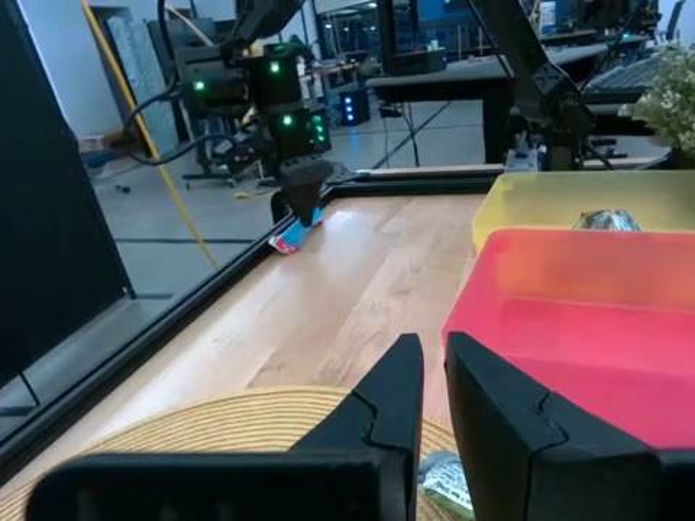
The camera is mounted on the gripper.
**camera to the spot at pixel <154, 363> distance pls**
17.3 inches

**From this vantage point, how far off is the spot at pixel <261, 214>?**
127.9 inches

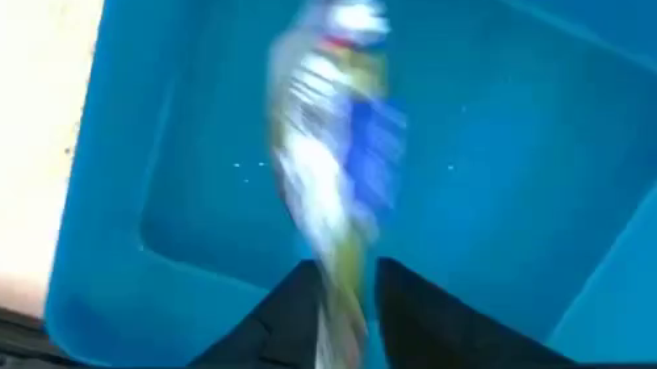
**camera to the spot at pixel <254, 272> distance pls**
9.0 inches

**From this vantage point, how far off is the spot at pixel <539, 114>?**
8.2 inches

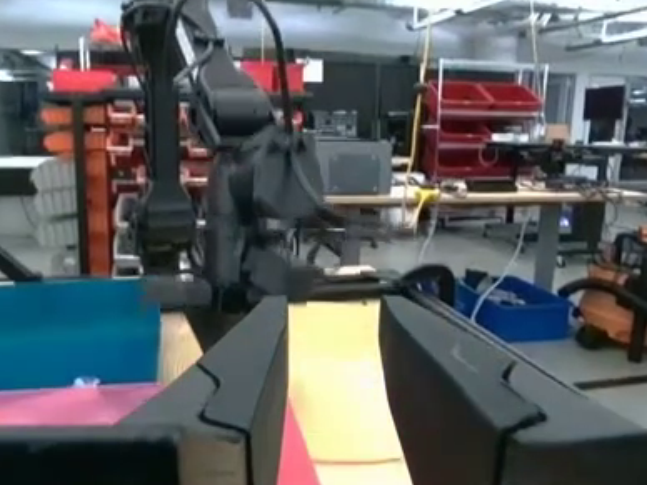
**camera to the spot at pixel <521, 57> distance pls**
200.3 inches

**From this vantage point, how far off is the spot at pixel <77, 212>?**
98.8 inches

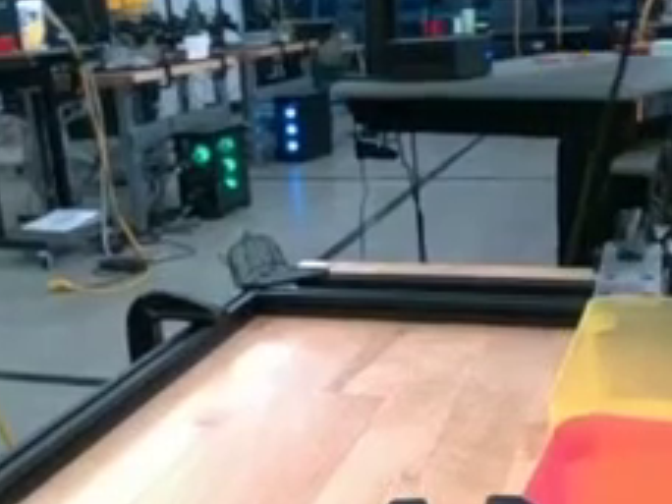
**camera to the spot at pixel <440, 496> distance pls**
19.8 inches

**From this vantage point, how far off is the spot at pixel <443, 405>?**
24.6 inches

